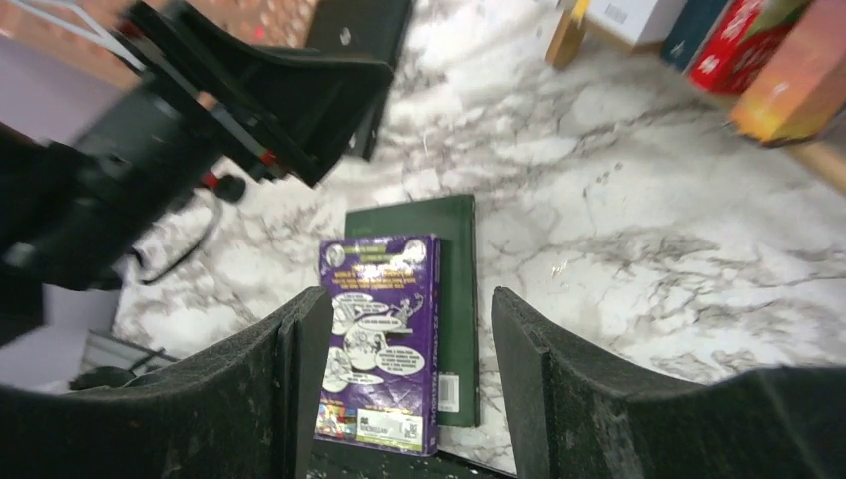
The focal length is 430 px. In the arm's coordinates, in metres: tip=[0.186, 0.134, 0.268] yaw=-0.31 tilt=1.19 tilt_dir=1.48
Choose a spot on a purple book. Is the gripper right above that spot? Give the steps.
Purple book: at (380, 271)
Where the gripper would land: (565, 331)
Offset right in the image ≈ -0.163 m
Offset up in the image ≈ 0.060 m
Image right, in the arm's axes = (cos(yaw), sin(yaw)) = (cos(-0.31), sin(-0.31)) = (0.952, -0.305)
Image up, in the arm's axes = (-sin(yaw), cos(yaw)) = (0.305, 0.952)
Move = offset right × image right + offset up × image up = -0.163 × (0.952, -0.305) + 0.060 × (0.305, 0.952) = (-0.137, 0.107) m
New position = tip + move = (0.186, 0.134) + (-0.137, 0.107) = (0.049, 0.241) m
Distance to move = √((-0.137)² + 0.107²) = 0.174 m
Lined up (within 0.02 m)? 0.174 ≥ 0.02, so no
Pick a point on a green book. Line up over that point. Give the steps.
Green book: at (442, 217)
Where the gripper would land: (565, 331)
Offset right in the image ≈ -0.107 m
Offset up in the image ≈ 0.114 m
Image right, in the arm's axes = (cos(yaw), sin(yaw)) = (cos(-0.31), sin(-0.31)) = (0.952, -0.305)
Image up, in the arm's axes = (-sin(yaw), cos(yaw)) = (0.305, 0.952)
Move = offset right × image right + offset up × image up = -0.107 × (0.952, -0.305) + 0.114 × (0.305, 0.952) = (-0.067, 0.141) m
New position = tip + move = (0.186, 0.134) + (-0.067, 0.141) = (0.119, 0.275) m
Distance to move = √((-0.067)² + 0.141²) = 0.156 m
Lined up to begin with (within 0.02 m)? 0.156 ≥ 0.02, so no
